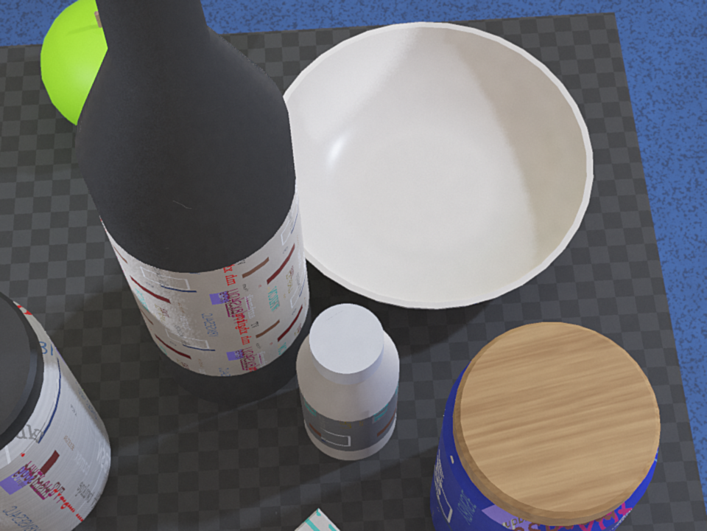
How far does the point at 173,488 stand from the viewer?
1.855 ft

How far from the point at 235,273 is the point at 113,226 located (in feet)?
0.160

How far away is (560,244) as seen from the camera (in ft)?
1.883

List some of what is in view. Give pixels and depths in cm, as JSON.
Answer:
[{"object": "bottle", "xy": [348, 383], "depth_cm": 49.3}]

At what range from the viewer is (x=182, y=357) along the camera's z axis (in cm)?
53.5

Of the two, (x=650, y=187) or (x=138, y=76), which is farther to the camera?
(x=650, y=187)

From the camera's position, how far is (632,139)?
0.642 metres

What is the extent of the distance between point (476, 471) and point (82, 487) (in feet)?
0.621

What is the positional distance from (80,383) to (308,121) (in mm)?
174

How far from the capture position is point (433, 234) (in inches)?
24.21

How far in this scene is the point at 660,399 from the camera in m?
0.581

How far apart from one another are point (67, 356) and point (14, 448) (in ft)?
0.465

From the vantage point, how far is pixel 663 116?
1655 millimetres

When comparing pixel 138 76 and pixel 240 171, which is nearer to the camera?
pixel 138 76

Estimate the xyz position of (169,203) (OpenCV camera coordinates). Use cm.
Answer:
(-6.1, -2.1, 40.6)

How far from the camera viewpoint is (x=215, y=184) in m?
0.405

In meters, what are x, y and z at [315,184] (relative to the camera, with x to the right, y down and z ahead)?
(-0.019, -0.041, 0.620)

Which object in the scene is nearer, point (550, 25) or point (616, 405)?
point (616, 405)
